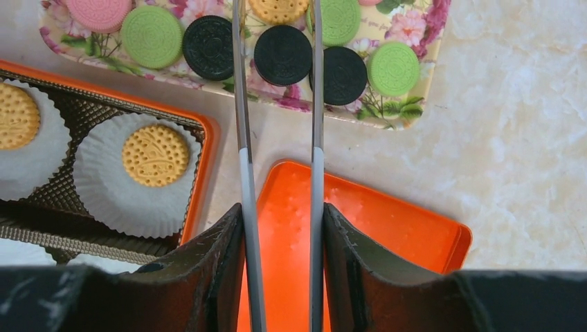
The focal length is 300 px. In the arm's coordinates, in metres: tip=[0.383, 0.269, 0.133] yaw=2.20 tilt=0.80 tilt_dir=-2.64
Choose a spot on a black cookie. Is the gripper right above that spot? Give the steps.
Black cookie: pixel (282, 48)
Going straight down, the gripper lands at: (271, 182)
Gap right in the picture ≈ 0.007 m
Gap up in the picture ≈ 0.106 m
Picture right, in the arm's axes = (cos(yaw), sin(yaw)) = (cos(2.20), sin(2.20)) = (-0.589, 0.808)
Picture up, in the arm's axes = (-sin(yaw), cos(yaw)) = (-0.808, -0.589)
Move = gap right × picture right + gap up × picture up = 0.007 × (-0.589, 0.808) + 0.106 × (-0.808, -0.589) = (-0.090, -0.057) m
Goal = tip + move = (0.383, 0.269) + (-0.090, -0.057) = (0.293, 0.212) m
Length of the move = √((-0.090)² + (-0.057)²) = 0.107 m
Lined up (within 0.02 m)? 0.107 ≥ 0.02, so no
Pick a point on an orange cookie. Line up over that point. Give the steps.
Orange cookie: pixel (156, 151)
Going straight down, the gripper lands at: (271, 182)
Gap right in the picture ≈ -0.089 m
Gap up in the picture ≈ 0.027 m
Picture right, in the arm's axes = (cos(yaw), sin(yaw)) = (cos(2.20), sin(2.20)) = (-0.589, 0.808)
Picture up, in the arm's axes = (-sin(yaw), cos(yaw)) = (-0.808, -0.589)
Move = gap right × picture right + gap up × picture up = -0.089 × (-0.589, 0.808) + 0.027 × (-0.808, -0.589) = (0.031, -0.088) m
Goal = tip + move = (0.383, 0.269) + (0.031, -0.088) = (0.414, 0.181) m
Length of the move = √(0.031² + (-0.088)²) = 0.093 m
Lined up to begin with (within 0.02 m)? 0.093 ≥ 0.02, so no
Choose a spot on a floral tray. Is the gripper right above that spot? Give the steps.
Floral tray: pixel (406, 21)
Going straight down, the gripper lands at: (271, 182)
Gap right in the picture ≈ 0.114 m
Gap up in the picture ≈ 0.138 m
Picture right, in the arm's axes = (cos(yaw), sin(yaw)) = (cos(2.20), sin(2.20)) = (-0.589, 0.808)
Picture up, in the arm's axes = (-sin(yaw), cos(yaw)) = (-0.808, -0.589)
Move = gap right × picture right + gap up × picture up = 0.114 × (-0.589, 0.808) + 0.138 × (-0.808, -0.589) = (-0.179, 0.011) m
Goal = tip + move = (0.383, 0.269) + (-0.179, 0.011) = (0.204, 0.280) m
Length of the move = √((-0.179)² + 0.011²) = 0.179 m
Lined up (within 0.02 m)? 0.179 ≥ 0.02, so no
